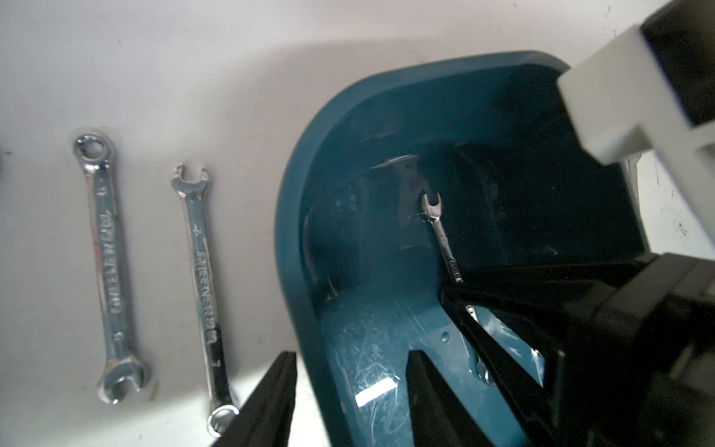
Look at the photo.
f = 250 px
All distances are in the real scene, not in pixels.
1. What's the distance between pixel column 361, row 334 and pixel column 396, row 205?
Estimated: 0.068 meters.
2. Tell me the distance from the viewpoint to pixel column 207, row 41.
It's about 0.119 meters away.
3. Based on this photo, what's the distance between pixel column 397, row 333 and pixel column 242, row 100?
About 0.139 meters.
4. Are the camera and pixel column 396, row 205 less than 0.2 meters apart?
Yes
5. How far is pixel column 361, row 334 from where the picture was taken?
The camera is 0.132 meters from pixel column 361, row 334.
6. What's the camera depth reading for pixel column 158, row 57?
0.111 meters.
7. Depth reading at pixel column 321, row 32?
0.140 meters or so.
